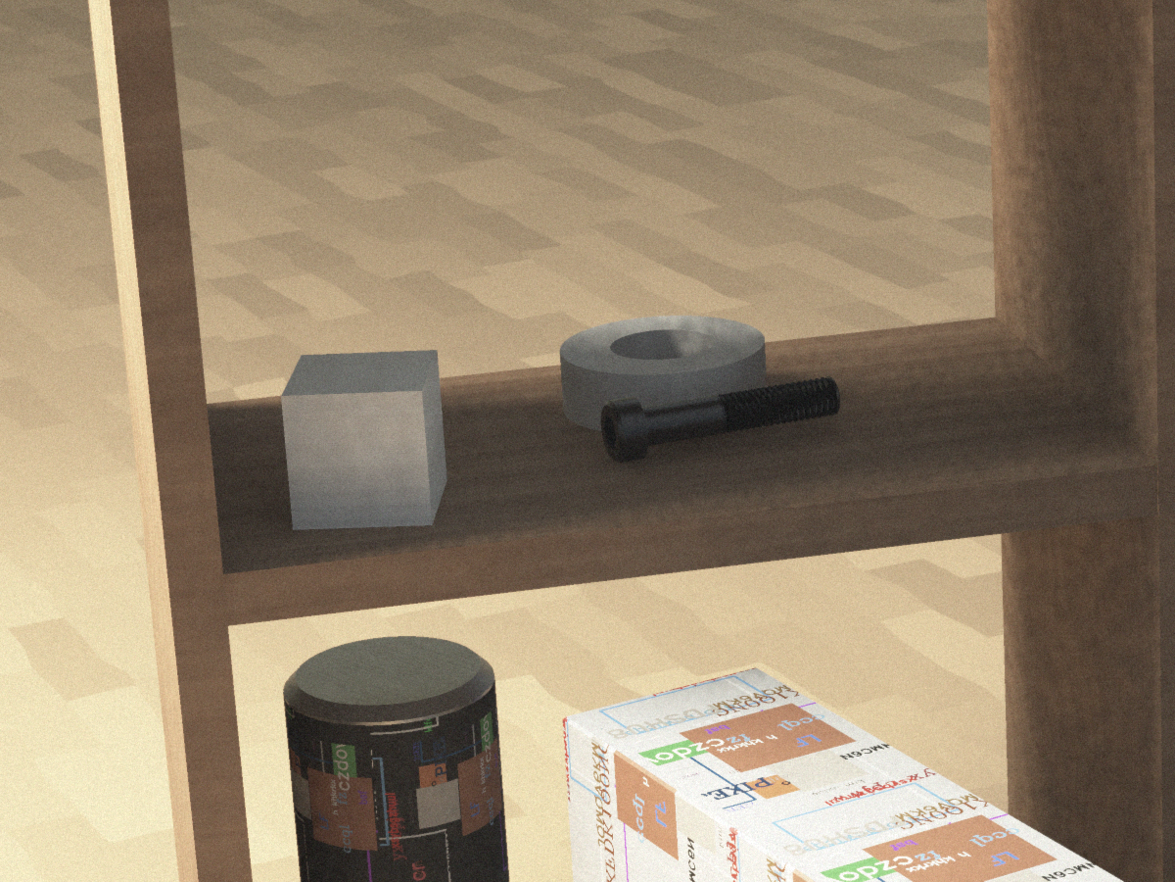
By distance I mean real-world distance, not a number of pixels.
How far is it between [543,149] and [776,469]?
4.423ft

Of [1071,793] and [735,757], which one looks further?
[1071,793]

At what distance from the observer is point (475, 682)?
3.688 feet

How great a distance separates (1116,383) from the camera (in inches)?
42.05

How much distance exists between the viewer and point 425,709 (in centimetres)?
110.9

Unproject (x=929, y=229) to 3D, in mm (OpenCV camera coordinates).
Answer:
(200, -123, 2133)

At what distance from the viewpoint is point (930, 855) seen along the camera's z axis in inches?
34.90

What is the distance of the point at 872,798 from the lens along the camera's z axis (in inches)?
36.26

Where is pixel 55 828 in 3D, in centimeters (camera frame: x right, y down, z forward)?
(-20.1, 14.6, 137.7)

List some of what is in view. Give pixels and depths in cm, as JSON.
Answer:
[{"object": "bolt", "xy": [711, 416], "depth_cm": 107.0}]

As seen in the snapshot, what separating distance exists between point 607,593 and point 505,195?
72.6 cm

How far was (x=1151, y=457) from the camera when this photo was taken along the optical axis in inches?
41.05

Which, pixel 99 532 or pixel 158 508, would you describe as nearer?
pixel 158 508

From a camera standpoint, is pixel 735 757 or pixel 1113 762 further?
pixel 1113 762

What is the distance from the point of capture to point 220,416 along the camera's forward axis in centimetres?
113.7

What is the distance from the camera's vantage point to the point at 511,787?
1.388 metres

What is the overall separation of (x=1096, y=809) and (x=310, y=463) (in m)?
0.285

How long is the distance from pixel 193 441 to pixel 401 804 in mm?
177
